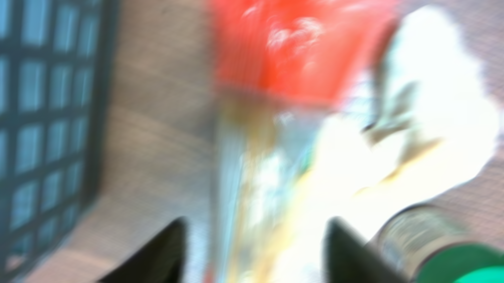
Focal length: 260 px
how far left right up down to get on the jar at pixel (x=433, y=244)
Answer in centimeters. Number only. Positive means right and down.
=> +12.9, +7.2
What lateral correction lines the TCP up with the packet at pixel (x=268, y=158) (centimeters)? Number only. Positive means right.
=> +1.4
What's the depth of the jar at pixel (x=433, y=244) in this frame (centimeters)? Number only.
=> 18.0
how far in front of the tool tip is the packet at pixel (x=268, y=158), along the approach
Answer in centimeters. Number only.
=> 12.3
